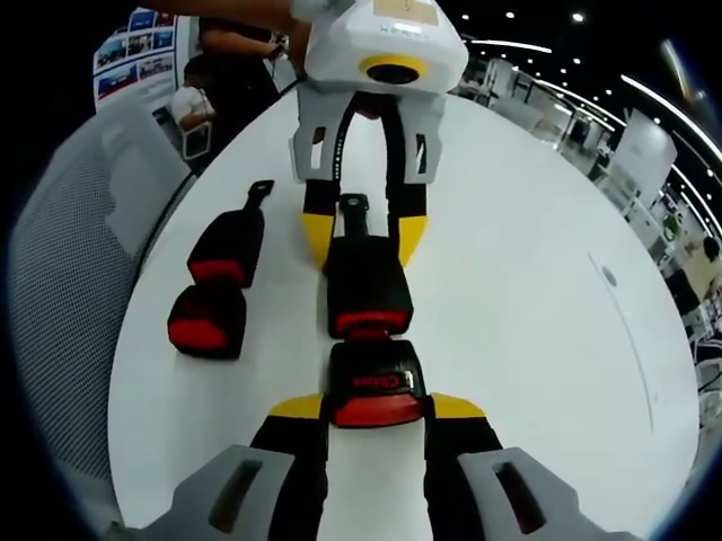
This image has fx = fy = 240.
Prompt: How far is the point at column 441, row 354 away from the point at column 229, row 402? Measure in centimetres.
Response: 14.4

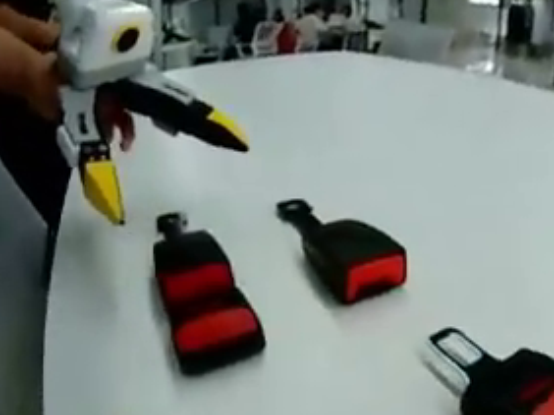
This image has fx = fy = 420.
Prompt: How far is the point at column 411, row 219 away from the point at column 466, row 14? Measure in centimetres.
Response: 608.9

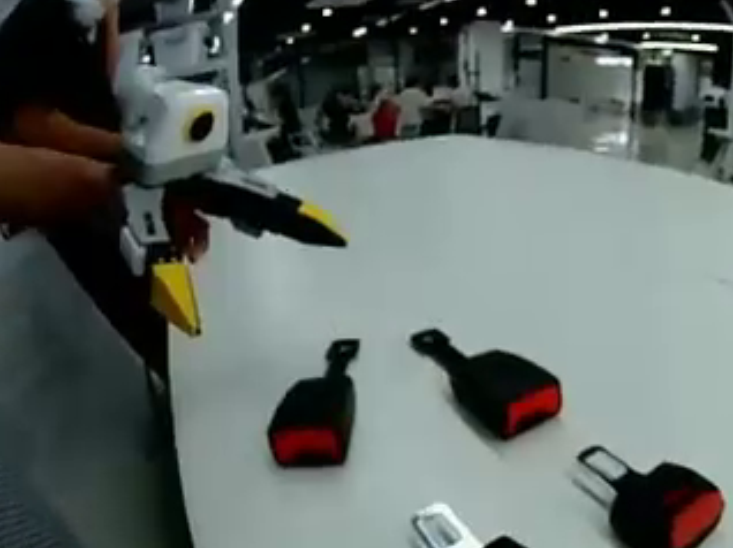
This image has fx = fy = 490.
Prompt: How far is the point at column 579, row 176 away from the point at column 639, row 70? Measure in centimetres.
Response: 532.4

